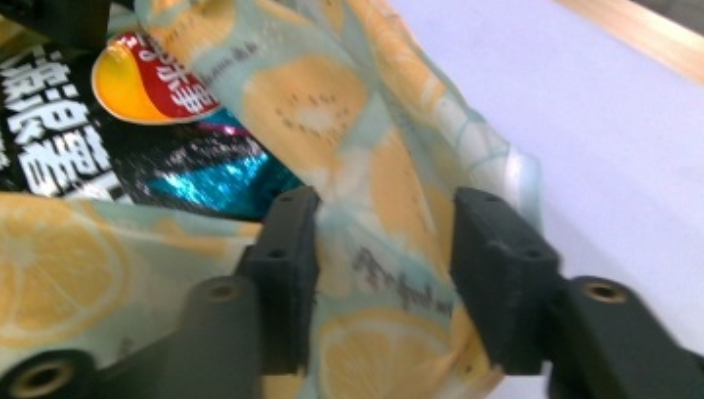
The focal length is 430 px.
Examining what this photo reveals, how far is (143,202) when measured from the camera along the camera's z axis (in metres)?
0.10

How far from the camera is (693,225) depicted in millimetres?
187

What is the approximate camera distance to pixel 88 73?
0.14m

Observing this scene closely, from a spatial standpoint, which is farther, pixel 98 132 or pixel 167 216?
pixel 98 132

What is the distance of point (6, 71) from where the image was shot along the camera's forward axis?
14.6 cm

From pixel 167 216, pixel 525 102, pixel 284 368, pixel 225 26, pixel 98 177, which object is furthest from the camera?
pixel 525 102

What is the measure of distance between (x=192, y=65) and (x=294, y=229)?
90 millimetres

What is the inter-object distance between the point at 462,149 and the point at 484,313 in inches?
1.94

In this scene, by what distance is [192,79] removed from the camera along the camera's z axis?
0.14 meters

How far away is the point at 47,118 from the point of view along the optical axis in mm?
133

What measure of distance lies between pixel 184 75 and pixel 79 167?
4.5 centimetres

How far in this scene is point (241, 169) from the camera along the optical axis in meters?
0.11

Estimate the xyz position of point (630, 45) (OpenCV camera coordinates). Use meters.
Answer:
(0.179, -0.099, 0.271)

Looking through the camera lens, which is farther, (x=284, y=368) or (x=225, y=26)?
(x=225, y=26)

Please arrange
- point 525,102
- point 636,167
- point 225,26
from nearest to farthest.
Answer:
point 225,26 → point 636,167 → point 525,102

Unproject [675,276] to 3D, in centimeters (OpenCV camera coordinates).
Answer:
(13.2, 3.1, 17.3)

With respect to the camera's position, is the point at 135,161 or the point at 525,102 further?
the point at 525,102

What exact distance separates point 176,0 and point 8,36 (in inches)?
2.51

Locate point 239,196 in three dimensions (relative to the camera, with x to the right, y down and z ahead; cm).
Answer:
(-2.9, -0.1, 11.0)

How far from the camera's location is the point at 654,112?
23.2 centimetres

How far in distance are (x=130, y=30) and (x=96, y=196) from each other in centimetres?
7.6

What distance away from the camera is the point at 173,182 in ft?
0.36

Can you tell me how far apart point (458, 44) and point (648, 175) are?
138mm
